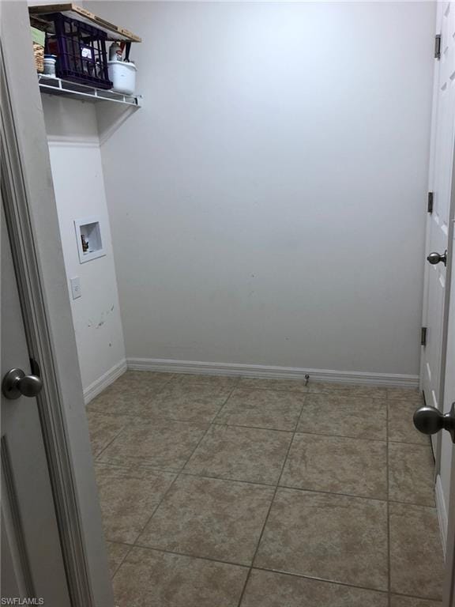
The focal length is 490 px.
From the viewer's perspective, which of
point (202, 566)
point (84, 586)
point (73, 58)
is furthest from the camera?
point (73, 58)

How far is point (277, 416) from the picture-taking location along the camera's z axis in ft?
8.98

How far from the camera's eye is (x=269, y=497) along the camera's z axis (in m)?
2.07

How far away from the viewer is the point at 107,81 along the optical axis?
2674mm

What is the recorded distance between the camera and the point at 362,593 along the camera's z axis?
158 centimetres

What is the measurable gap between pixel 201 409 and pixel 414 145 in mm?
1876

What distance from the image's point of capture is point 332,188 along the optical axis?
283 centimetres

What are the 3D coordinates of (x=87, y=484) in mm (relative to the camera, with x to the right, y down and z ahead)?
(-367, 472, 1291)

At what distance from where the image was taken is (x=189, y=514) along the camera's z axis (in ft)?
6.54

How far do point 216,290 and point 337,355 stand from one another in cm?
87

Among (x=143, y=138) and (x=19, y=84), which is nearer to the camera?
(x=19, y=84)

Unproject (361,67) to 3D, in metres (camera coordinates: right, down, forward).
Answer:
(0.71, -1.25, 2.62)

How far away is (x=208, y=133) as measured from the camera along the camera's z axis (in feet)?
9.61

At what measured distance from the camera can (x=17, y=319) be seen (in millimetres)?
1050

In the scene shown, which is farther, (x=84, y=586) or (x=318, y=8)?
(x=318, y=8)

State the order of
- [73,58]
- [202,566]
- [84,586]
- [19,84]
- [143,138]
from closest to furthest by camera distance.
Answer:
[19,84] < [84,586] < [202,566] < [73,58] < [143,138]

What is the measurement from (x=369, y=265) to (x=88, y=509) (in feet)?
6.96

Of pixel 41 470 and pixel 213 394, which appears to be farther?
pixel 213 394

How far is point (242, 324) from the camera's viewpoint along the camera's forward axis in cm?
320

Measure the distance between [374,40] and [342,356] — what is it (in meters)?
1.77

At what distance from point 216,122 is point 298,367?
5.23 feet

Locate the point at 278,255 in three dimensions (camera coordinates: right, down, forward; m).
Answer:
(0.31, -0.29, 3.01)

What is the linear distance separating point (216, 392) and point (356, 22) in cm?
221
